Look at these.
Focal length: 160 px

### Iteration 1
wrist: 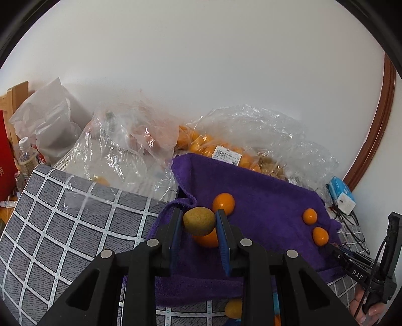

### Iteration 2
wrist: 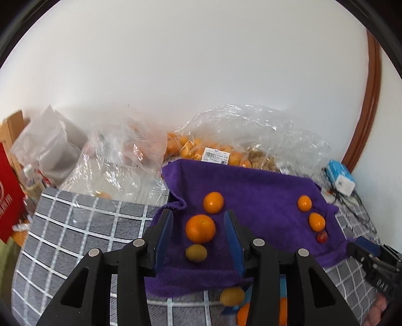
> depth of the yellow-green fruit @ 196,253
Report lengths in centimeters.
About 16.1 centimeters.
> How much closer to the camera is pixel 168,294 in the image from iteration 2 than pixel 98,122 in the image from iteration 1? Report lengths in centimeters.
8.8 centimeters.
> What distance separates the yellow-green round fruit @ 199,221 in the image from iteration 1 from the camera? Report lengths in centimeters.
About 10.7 centimeters.
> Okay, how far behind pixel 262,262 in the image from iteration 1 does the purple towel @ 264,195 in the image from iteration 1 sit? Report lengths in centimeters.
About 22.1 centimeters.
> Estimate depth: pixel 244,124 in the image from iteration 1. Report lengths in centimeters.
About 33.6 centimeters.
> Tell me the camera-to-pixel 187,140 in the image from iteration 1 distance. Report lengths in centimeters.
About 32.7 centimeters.
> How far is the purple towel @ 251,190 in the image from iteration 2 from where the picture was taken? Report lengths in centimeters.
About 29.6 centimeters.
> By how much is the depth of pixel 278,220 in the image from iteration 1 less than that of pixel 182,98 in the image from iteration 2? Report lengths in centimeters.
12.1 centimeters.
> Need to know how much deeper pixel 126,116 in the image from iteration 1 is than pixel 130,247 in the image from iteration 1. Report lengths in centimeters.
About 8.9 centimeters.
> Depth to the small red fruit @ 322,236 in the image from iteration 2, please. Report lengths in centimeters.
About 19.6 centimeters.
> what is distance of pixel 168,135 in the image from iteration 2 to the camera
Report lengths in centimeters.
About 35.9 centimeters.
